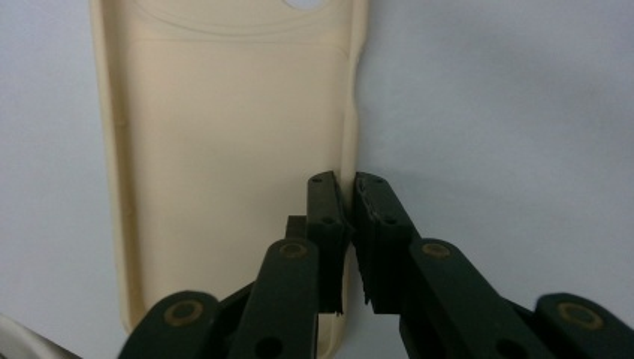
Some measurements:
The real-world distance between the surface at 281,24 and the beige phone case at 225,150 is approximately 4.3 centimetres.
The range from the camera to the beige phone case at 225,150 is 9.7 centimetres.
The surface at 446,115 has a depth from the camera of 10.3 centimetres.
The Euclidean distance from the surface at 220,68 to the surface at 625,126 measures 12.5 centimetres.
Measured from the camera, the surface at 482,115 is 10.2 centimetres away.
